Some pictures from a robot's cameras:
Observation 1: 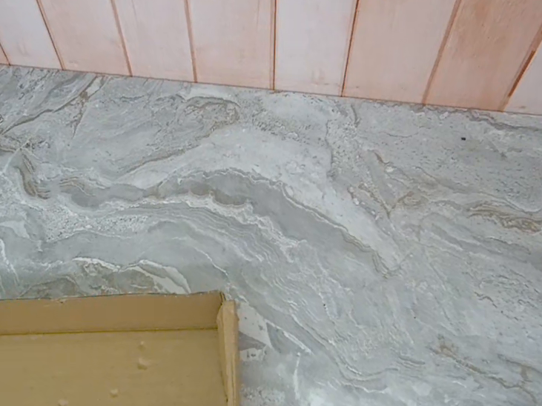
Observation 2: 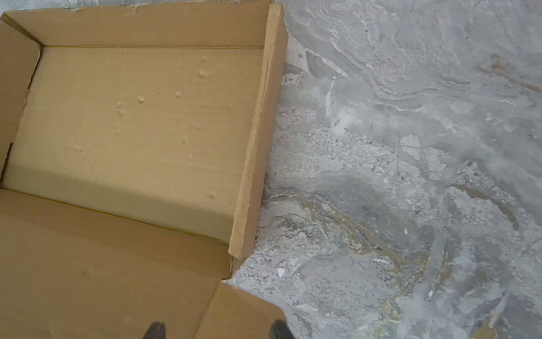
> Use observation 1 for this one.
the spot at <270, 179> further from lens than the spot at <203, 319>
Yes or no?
yes
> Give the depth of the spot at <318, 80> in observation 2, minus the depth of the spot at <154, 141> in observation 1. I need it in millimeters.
-214 mm
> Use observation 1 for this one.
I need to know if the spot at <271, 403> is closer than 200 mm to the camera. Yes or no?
no
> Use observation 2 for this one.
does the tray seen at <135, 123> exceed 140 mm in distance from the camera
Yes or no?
yes
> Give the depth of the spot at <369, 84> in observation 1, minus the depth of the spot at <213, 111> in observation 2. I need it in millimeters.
231 mm
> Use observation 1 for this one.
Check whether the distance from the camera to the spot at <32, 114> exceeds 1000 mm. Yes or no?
no
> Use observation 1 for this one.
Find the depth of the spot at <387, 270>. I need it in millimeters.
393 mm
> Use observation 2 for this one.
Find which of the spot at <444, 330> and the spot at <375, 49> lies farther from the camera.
the spot at <375, 49>
